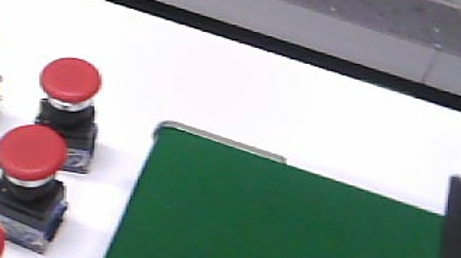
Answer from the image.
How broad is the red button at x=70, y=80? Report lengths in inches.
That'd be about 1.4 inches.

